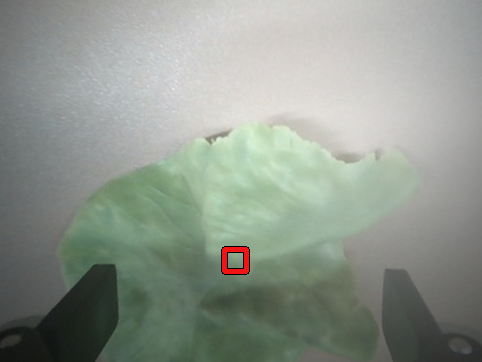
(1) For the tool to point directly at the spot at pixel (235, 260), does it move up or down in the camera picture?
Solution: up
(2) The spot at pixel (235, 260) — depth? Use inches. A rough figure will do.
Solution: around 6 inches
